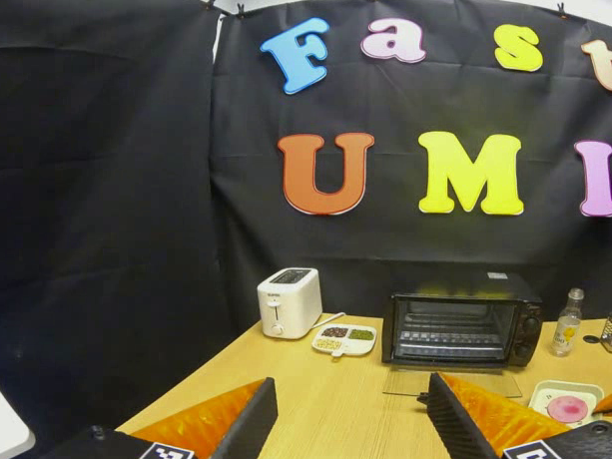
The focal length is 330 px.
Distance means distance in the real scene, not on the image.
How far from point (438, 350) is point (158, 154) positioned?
36.27 inches

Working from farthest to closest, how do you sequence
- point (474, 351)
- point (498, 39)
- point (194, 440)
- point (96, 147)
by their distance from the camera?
1. point (498, 39)
2. point (96, 147)
3. point (474, 351)
4. point (194, 440)

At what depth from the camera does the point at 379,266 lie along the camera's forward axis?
93.7 cm

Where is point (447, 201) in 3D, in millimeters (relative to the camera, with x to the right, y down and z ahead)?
(422, -102, 886)

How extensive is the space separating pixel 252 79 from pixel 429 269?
930 millimetres

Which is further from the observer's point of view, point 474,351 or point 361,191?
point 361,191

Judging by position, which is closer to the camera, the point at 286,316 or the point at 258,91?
the point at 286,316

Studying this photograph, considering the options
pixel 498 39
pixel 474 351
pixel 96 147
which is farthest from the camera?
pixel 498 39

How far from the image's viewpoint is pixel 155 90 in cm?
78.9

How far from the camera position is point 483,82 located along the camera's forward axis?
0.835 meters

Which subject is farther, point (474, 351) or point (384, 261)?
point (384, 261)

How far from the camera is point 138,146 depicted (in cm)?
77.4

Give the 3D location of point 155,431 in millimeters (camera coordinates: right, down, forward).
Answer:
(-59, 80, 84)

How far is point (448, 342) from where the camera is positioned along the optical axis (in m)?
0.591

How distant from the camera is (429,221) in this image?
90.2 cm

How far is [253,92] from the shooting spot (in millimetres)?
992

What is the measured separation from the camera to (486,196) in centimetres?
84.4

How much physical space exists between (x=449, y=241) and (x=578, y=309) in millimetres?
449

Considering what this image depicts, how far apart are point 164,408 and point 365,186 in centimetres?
84.9

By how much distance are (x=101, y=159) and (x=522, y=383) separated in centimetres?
112.8

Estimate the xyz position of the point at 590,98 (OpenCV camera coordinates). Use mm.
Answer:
(941, -552, 677)

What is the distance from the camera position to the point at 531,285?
0.783 m

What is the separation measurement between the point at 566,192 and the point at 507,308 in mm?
545
